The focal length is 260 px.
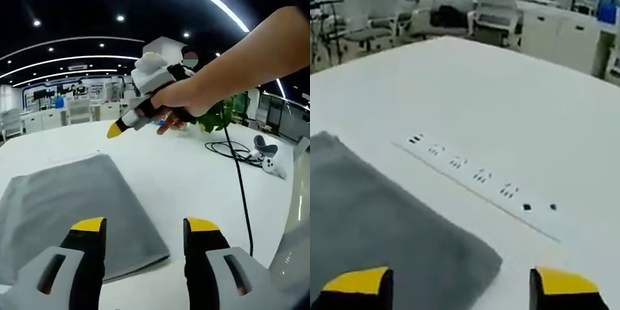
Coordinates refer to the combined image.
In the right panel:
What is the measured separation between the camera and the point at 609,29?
1.987 meters

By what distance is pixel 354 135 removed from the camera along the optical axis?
1.371ft

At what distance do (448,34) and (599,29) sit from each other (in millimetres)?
1372

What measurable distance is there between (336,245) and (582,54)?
8.103 ft

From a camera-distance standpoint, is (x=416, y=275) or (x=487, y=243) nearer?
(x=416, y=275)

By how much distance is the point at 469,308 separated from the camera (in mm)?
210

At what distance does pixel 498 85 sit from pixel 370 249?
0.474 meters

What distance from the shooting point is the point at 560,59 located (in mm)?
2299

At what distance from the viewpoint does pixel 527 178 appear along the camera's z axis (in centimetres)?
35.3

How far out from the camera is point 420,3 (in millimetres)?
3166

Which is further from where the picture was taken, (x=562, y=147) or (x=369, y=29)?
(x=369, y=29)

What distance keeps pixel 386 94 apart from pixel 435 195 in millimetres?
315

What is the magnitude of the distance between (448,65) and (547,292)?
2.274ft

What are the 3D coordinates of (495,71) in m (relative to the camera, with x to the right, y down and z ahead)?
(0.081, -0.222, 0.676)

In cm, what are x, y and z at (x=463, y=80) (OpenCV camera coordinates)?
(-0.2, -17.9, 61.6)

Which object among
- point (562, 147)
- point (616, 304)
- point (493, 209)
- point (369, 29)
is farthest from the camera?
point (369, 29)

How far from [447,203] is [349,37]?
2872 millimetres

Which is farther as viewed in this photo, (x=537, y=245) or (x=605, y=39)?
(x=605, y=39)

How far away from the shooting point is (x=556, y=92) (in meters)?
0.596

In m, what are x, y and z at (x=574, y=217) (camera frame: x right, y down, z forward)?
(0.136, 0.076, 0.301)

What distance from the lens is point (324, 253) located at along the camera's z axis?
0.240 metres

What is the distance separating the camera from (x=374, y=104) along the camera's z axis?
0.506 m

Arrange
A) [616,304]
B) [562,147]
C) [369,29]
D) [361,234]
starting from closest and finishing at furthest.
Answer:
[616,304] < [361,234] < [562,147] < [369,29]
